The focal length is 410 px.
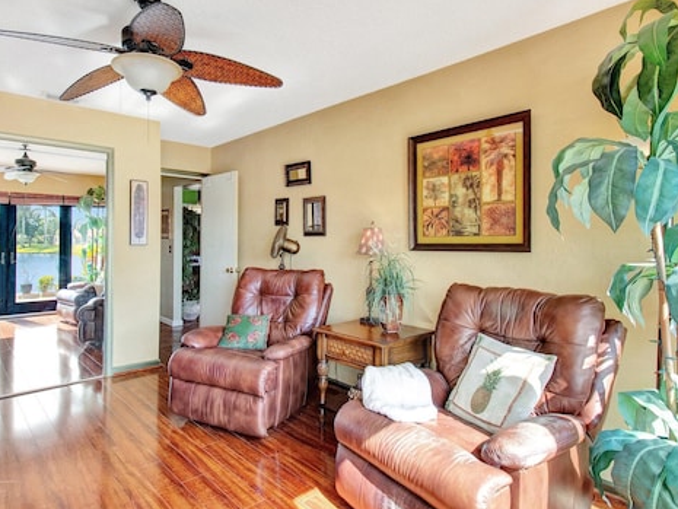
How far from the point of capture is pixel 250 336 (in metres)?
3.12

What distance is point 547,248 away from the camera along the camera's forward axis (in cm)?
251

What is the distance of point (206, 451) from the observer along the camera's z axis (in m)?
2.54

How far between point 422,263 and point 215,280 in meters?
2.84

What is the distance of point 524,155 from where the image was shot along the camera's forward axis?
2539mm

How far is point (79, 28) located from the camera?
2.18 meters

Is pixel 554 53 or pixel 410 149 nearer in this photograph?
pixel 554 53

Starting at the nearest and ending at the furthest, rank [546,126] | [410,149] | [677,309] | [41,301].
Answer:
[677,309] < [546,126] < [410,149] < [41,301]

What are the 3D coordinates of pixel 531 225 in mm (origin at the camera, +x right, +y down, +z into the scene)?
(1123, -179, 2556)

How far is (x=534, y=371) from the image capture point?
2.01 m

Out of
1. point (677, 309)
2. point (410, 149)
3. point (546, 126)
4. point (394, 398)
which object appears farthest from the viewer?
point (410, 149)

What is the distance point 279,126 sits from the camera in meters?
4.24

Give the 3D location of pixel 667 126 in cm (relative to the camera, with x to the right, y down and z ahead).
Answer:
(100, -40, 136)

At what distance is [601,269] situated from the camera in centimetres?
234

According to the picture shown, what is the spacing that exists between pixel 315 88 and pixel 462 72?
111cm

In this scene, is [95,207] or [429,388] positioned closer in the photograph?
[429,388]

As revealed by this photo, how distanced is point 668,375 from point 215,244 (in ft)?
14.4

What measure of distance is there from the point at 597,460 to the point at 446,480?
0.49 meters

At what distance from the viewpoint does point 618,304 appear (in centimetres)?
153

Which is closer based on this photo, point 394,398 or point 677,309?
point 677,309

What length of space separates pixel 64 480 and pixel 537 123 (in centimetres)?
333

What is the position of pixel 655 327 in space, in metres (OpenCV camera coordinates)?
(1.56, 0.36, 2.24)

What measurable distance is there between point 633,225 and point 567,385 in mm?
903
